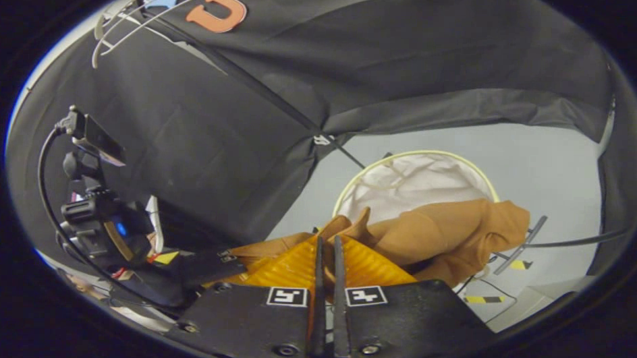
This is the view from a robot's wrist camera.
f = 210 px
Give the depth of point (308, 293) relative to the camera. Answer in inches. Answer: It's about 2.8 in away.
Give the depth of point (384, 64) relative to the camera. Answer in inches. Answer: It's about 28.4 in away.
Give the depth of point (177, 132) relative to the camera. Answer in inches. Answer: It's about 34.2 in away.
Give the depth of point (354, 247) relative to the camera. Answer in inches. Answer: It's about 4.8 in away.
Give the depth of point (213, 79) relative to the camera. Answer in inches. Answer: It's about 26.5 in away.
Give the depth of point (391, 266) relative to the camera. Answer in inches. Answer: It's about 3.8 in away.
